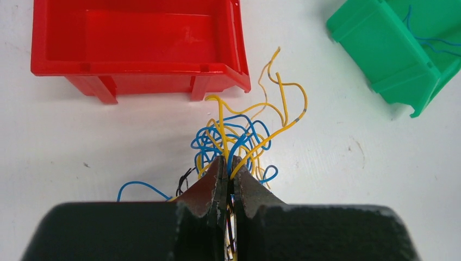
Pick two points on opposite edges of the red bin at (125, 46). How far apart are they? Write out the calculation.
Real size ≈ 18.2 cm
Opposite edges: (31, 51), (244, 51)
Apparent size = 244 − 31 = 213 px
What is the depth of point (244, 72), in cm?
25.1
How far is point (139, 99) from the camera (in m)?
0.255
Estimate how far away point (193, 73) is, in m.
0.193
